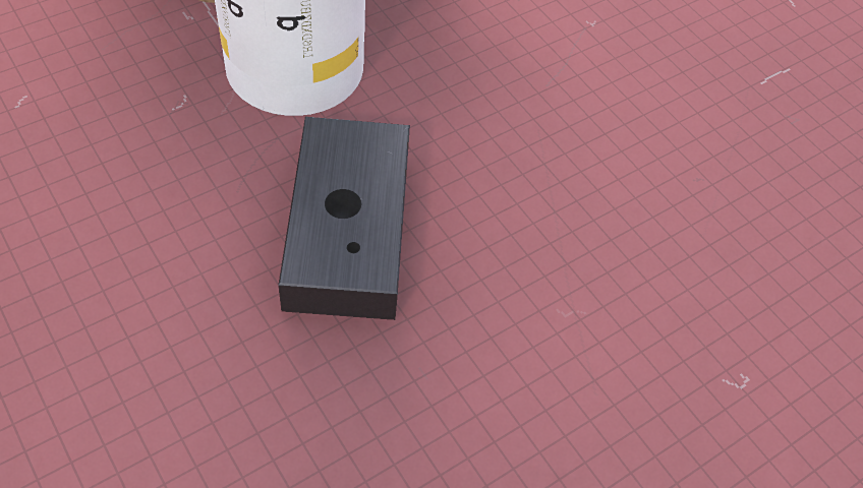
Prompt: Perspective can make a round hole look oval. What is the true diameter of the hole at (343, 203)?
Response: 1.1 centimeters.

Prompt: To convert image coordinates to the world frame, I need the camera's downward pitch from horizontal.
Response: 56 deg.

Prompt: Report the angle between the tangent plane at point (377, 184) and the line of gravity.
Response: 90 deg.

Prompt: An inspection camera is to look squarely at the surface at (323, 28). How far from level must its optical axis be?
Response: 0 deg.

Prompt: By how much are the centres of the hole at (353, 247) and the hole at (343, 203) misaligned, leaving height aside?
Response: 1.6 centimeters.

